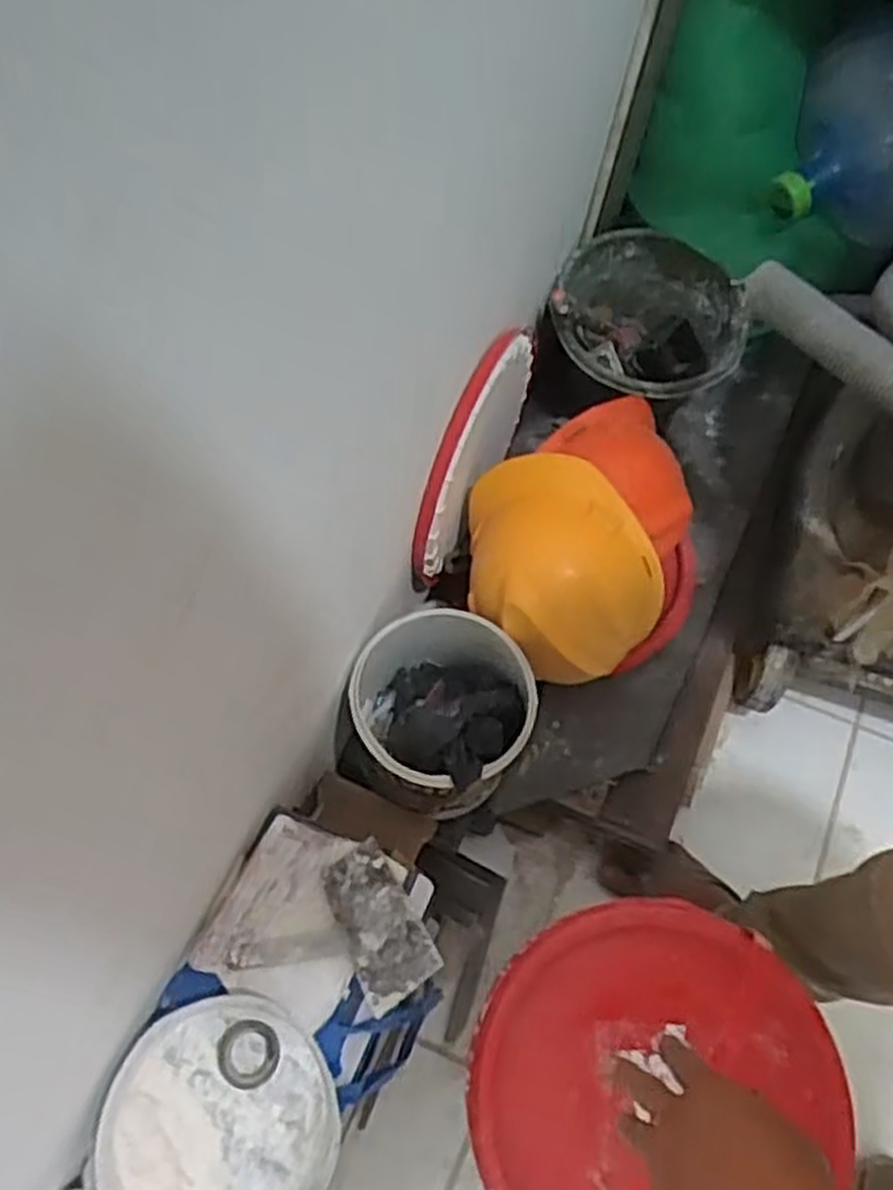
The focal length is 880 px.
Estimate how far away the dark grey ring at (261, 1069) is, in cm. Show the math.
Opposite edges: (248, 1019), (248, 1090)
Real size ≈ 5.7 cm
Size in the image = 1090 - 1019 = 71 px
Distance = focal length · real size / size in the image = 880 · 5.7 / 71 = 70.6 cm
